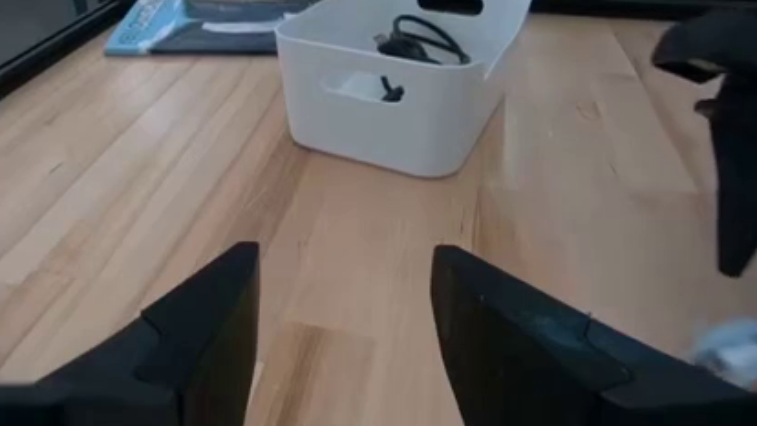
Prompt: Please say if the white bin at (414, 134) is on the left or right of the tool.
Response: right

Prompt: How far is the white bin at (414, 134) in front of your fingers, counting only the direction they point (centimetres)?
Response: 26.1 cm

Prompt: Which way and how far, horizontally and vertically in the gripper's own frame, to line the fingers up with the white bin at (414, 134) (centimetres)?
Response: 5.8 cm to the right; 4.8 cm down

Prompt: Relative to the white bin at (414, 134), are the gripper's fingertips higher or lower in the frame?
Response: lower

